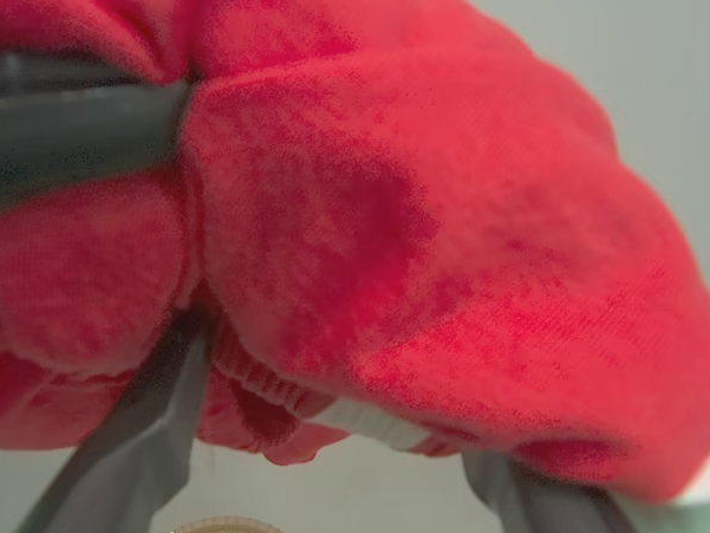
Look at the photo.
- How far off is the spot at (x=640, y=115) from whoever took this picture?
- 53.7 cm
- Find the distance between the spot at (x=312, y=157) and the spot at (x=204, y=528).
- 38.9 cm
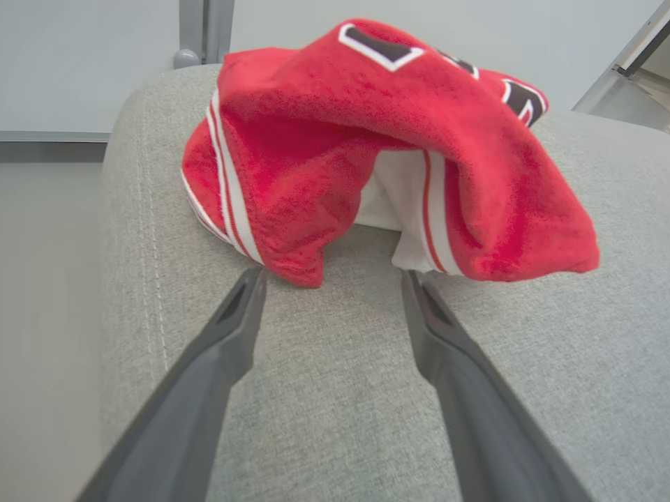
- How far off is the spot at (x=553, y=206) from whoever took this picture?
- 12.1 cm
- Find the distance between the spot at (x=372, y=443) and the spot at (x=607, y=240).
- 27.3 cm
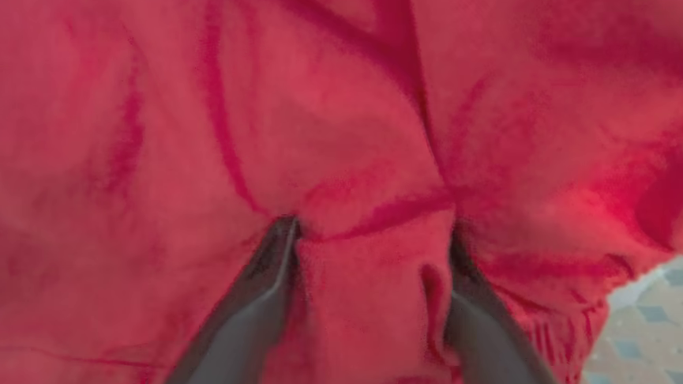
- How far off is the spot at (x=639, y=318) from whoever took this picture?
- 11.0 cm
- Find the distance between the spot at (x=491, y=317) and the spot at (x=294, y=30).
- 6.9 cm
